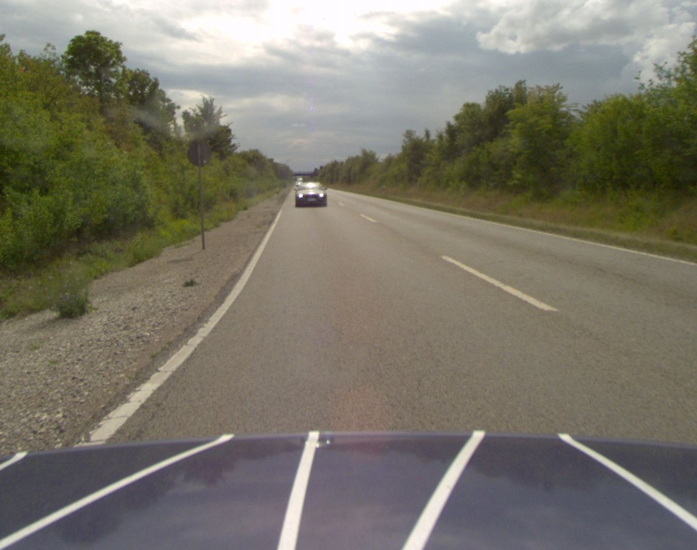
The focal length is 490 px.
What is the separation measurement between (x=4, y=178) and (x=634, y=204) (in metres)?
18.2

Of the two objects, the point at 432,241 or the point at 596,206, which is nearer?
the point at 432,241

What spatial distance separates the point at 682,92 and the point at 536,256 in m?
14.7

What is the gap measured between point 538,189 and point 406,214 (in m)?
6.69

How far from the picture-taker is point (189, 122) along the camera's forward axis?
44.5 metres

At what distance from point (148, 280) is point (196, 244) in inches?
205

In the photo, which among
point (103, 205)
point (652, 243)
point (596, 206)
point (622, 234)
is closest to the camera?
point (103, 205)

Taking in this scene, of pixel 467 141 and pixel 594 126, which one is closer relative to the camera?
pixel 594 126

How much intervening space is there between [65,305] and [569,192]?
63.1ft

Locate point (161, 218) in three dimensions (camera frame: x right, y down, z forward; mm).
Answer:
(-6808, -2082, 17116)

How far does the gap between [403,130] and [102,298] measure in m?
55.7

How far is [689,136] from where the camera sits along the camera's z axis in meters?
15.5

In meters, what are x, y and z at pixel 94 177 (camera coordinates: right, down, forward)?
(-6.53, -2.46, 11.80)

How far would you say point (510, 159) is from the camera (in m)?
26.8

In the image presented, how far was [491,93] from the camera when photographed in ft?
106

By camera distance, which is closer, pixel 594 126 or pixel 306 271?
pixel 306 271

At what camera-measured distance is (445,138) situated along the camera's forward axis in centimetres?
4276

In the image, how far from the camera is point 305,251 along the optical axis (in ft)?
37.4

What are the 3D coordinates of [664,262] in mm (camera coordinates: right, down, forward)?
(5583, -305, 9235)

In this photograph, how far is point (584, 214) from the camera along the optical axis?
1794 centimetres

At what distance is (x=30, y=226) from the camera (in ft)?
28.3

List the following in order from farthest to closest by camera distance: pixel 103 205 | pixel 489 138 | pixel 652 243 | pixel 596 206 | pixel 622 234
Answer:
1. pixel 489 138
2. pixel 596 206
3. pixel 622 234
4. pixel 652 243
5. pixel 103 205

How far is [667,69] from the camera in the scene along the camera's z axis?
18.2m
